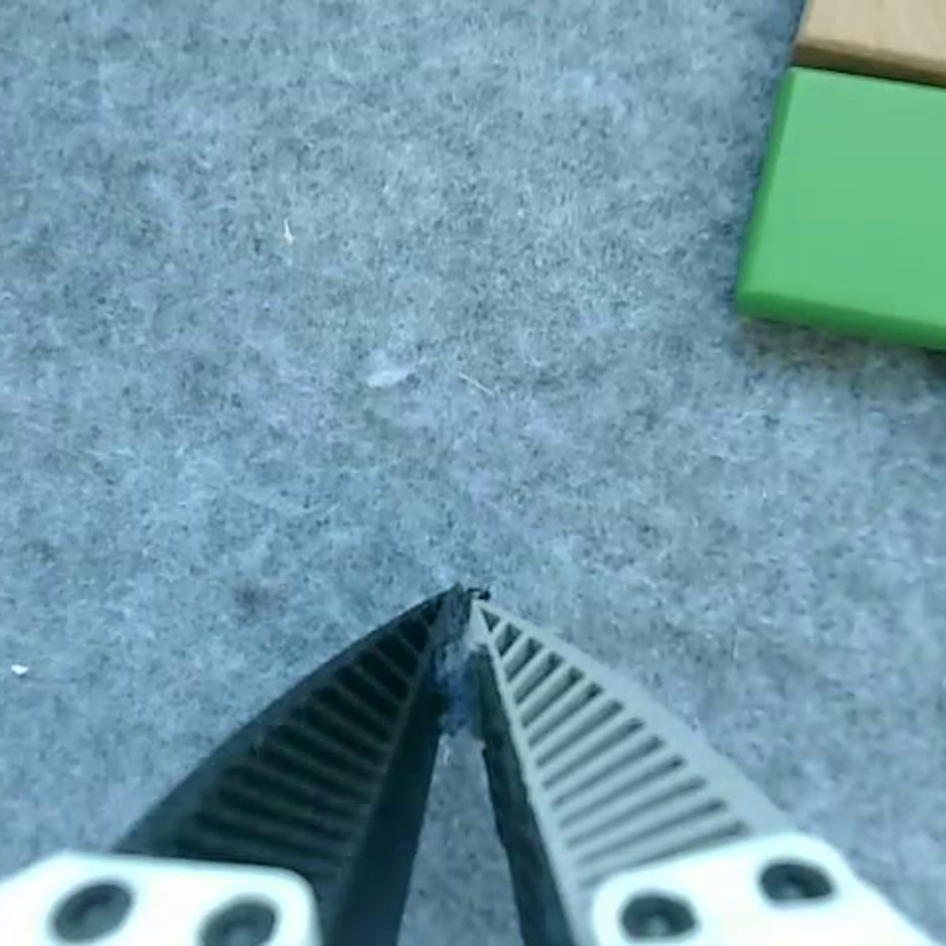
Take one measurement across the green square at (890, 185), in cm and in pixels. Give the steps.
Actual size ≈ 3.5 cm
Opposite edges: (864, 334), (909, 85)
Apparent size = √((909 − 864)² + (334 − 85)²) = 253 px
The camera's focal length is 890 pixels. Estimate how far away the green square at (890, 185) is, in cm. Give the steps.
Distance = focal length × actual size ÷ apparent size = 890 × 3.5 ÷ 253 = 12.3 cm
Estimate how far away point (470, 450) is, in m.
0.135
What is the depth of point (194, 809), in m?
0.083
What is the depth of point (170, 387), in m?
0.141
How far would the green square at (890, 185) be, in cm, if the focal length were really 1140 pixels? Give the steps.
Distance = focal length × actual size ÷ apparent size = 1140 × 3.5 ÷ 253 = 15.8 cm
